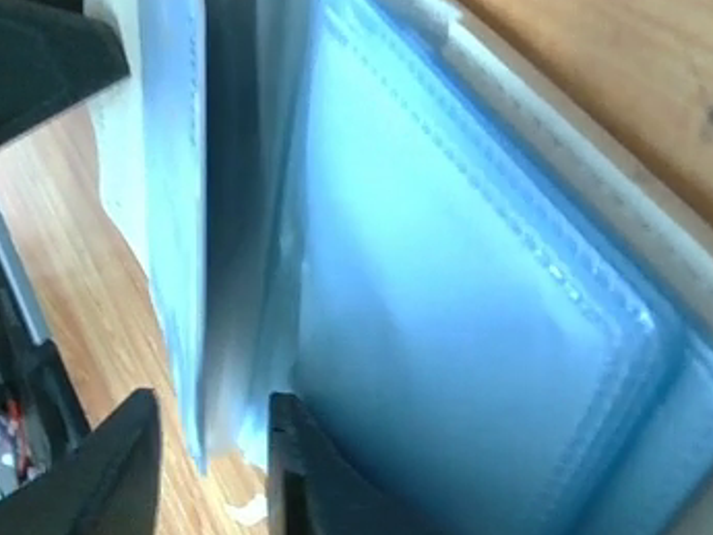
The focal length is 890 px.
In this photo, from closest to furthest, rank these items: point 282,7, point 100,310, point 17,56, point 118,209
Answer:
point 282,7 → point 17,56 → point 118,209 → point 100,310

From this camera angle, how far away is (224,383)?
0.148 metres

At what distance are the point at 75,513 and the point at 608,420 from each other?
0.052 meters

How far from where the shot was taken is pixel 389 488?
0.115 m

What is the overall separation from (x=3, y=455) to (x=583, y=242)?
46.7 centimetres

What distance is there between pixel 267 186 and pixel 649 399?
2.67 inches

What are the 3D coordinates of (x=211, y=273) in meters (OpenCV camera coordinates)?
(-0.023, 0.001, 0.136)

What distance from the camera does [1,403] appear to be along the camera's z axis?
456 millimetres

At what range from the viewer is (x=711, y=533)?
0.079 metres

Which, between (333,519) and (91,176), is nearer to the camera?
(333,519)

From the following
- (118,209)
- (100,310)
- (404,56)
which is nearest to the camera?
(404,56)

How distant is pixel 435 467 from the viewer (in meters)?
0.104

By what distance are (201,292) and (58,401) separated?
0.989ft

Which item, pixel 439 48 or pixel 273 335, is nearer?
pixel 439 48

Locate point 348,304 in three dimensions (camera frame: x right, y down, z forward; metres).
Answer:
(-0.001, 0.005, 0.114)

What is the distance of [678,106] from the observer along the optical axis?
7.6 centimetres

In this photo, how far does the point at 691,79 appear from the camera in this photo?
2.95 inches

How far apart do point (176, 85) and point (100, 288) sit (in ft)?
0.520

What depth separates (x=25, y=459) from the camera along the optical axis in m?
0.449

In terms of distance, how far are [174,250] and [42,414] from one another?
11.53 inches

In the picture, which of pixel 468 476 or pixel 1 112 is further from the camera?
pixel 1 112

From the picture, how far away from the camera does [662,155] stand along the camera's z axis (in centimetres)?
7.9

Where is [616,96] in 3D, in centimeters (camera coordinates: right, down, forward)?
(2.2, -1.5, 8.2)
